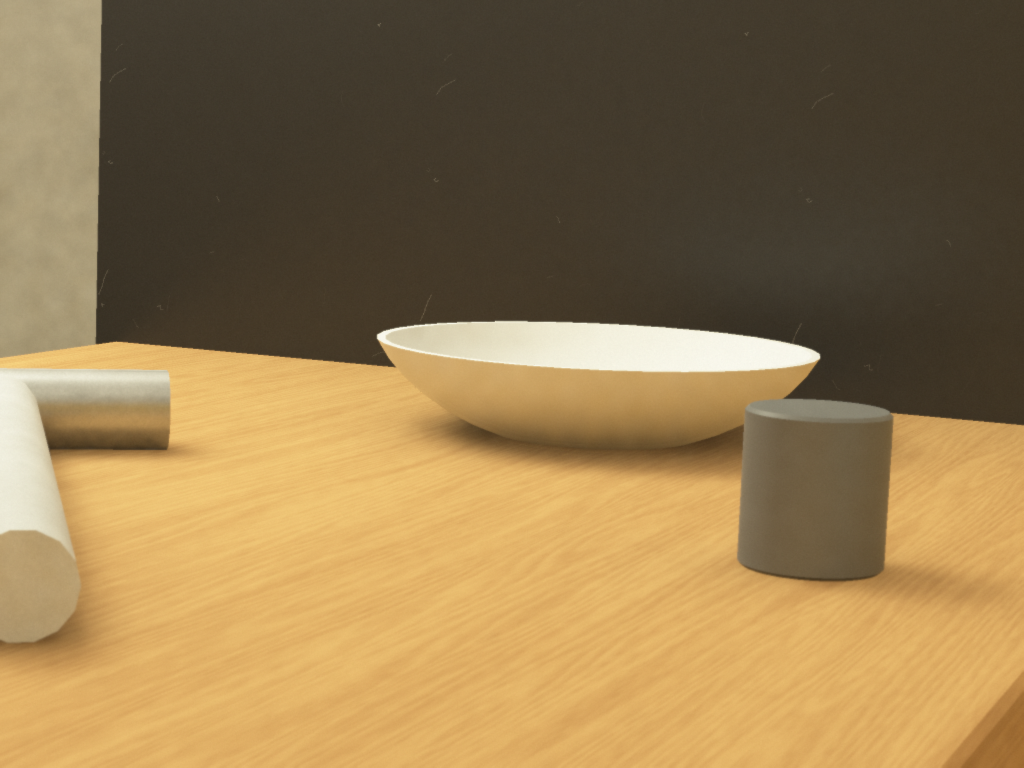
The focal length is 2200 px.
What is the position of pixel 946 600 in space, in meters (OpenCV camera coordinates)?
(0.110, 0.055, 0.555)

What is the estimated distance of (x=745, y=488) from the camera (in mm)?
583

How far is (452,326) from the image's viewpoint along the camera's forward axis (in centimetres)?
87.1

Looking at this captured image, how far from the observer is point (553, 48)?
959 millimetres

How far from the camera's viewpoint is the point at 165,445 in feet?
2.417

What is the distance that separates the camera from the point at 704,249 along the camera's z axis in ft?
3.084

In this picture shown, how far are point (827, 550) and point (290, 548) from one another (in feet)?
0.465

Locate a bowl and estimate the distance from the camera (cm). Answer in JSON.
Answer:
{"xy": [593, 393], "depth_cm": 74.3}

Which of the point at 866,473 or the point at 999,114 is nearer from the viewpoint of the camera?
the point at 866,473

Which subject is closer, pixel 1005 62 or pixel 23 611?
pixel 23 611

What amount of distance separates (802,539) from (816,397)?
362 millimetres

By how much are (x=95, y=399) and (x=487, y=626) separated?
25.9 cm

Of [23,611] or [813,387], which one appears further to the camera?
[813,387]

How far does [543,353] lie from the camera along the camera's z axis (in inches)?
34.84

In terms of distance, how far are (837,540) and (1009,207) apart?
35.6cm

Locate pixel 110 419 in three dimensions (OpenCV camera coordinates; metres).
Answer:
(-0.132, 0.012, 0.726)

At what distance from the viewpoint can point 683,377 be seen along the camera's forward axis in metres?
0.741

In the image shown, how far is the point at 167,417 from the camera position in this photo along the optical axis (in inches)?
28.74
